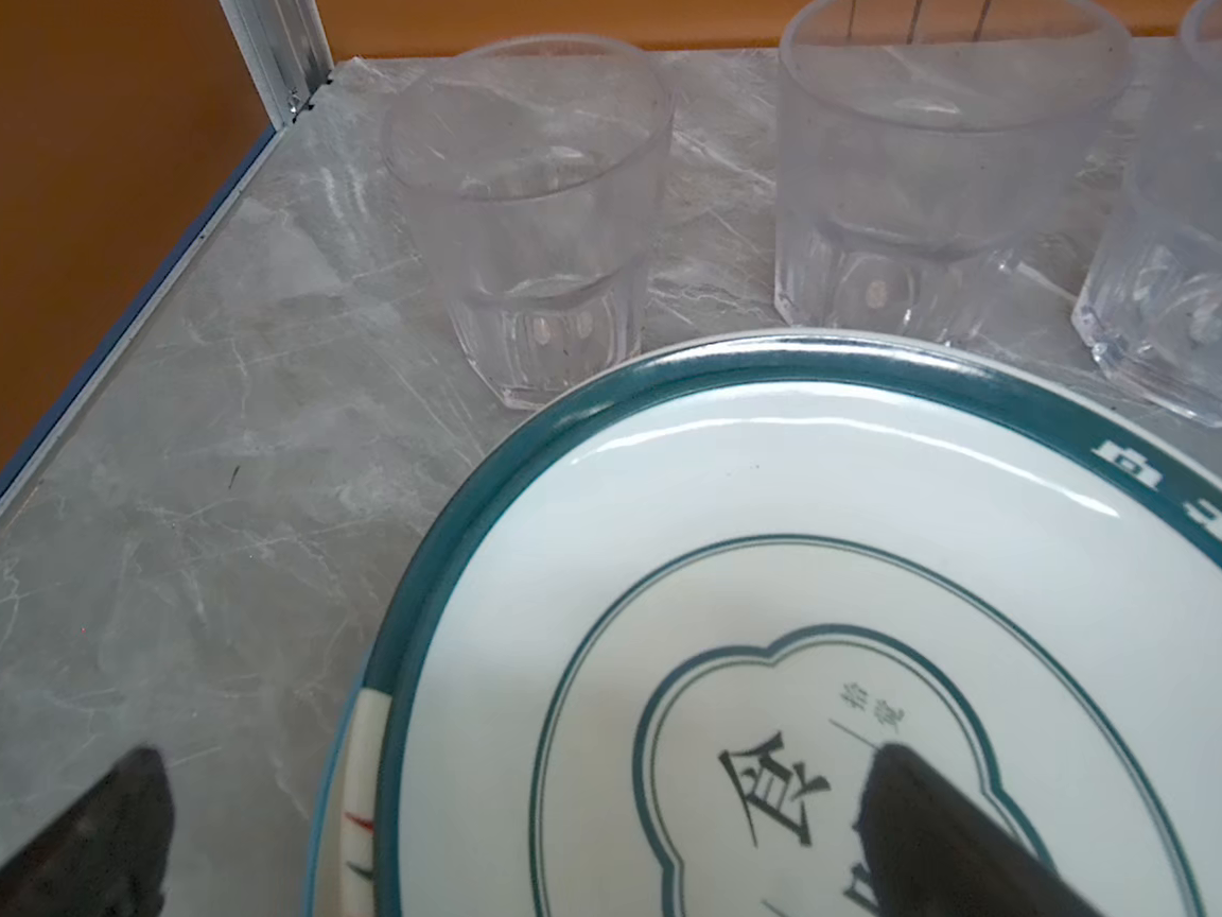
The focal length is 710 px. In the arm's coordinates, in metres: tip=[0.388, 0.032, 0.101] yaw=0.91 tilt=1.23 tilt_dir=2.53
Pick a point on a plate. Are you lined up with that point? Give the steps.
Plate: at (797, 595)
Spot straight below the gripper: (554, 888)
Gap right in the image ≈ 0.059 m
Gap up in the image ≈ 0.052 m
Image right, in the arm's axes = (cos(yaw), sin(yaw)) = (cos(0.91), sin(0.91)) = (0.614, 0.790)
Image up, in the arm's axes = (-sin(yaw), cos(yaw)) = (-0.790, 0.614)
Move = gap right × image right + gap up × image up = 0.059 × (0.614, 0.790) + 0.052 × (-0.790, 0.614) = (-0.005, 0.079) m
Goal = tip + move = (0.388, 0.032) + (-0.005, 0.079) = (0.383, 0.111) m
Length of the move = √((-0.005)² + 0.079²) = 0.079 m
Lined up (within 0.02 m)? 0.079 ≥ 0.02, so no
